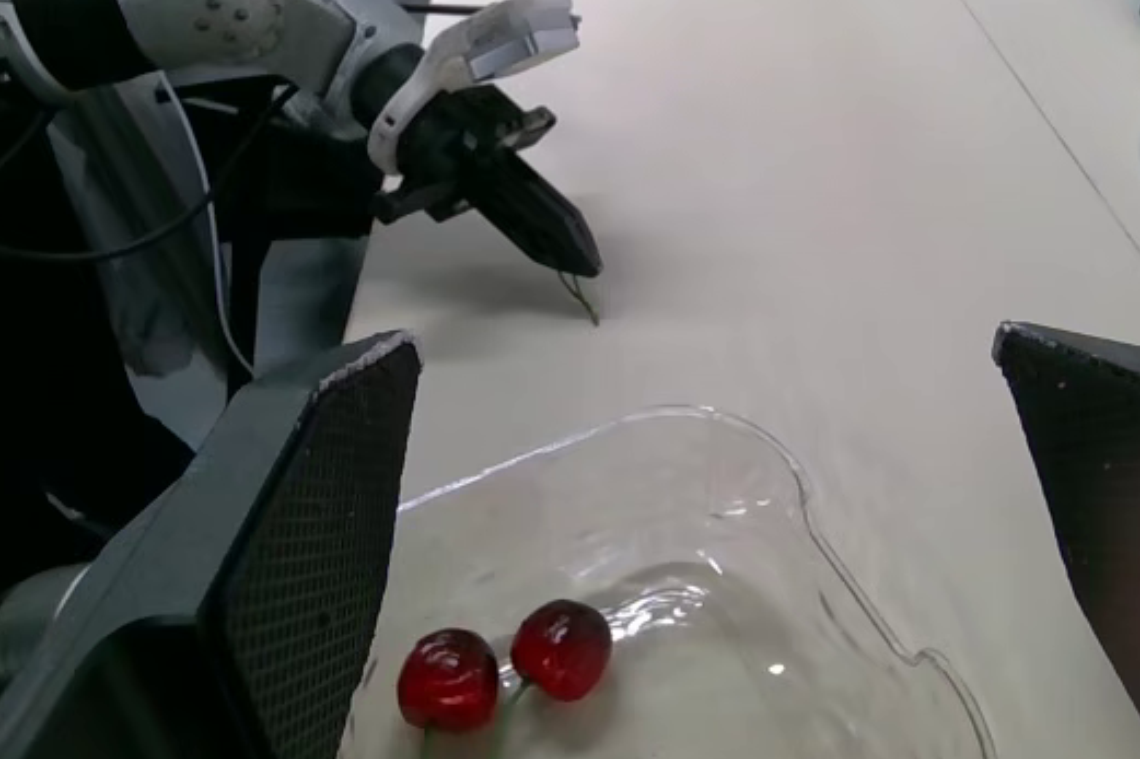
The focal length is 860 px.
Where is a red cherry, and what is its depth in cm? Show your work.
Location: (447, 687)
Endpoints: (399, 680), (497, 680)
Size in pixels = 497 - 399 = 98 px
True size ≈ 3.0 cm
Distance from the camera = focal length · true size / size in pixels = 860 · 3.0 / 98 = 26.3 cm
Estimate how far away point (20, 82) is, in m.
0.38
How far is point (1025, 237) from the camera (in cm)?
43.2
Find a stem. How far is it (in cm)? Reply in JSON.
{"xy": [506, 711], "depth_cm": 27.5}
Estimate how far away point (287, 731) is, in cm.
6.5
